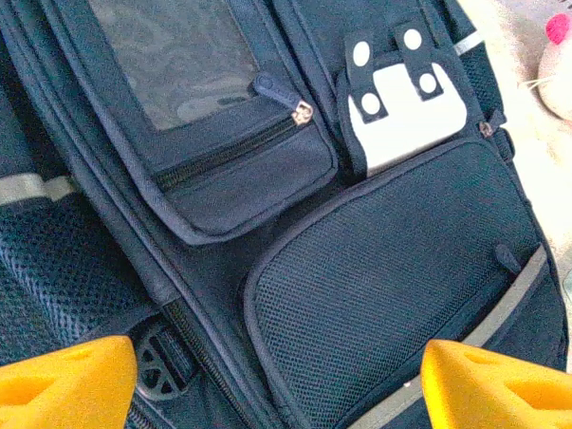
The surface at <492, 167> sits 29.0 centimeters from the camera.
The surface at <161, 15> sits 20.0 centimeters from the camera.
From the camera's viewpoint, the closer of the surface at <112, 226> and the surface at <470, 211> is the surface at <112, 226>.
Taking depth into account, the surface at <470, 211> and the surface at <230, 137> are 17.5 centimeters apart.
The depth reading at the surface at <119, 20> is 18.8 centimeters.
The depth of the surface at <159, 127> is 18.3 centimeters.
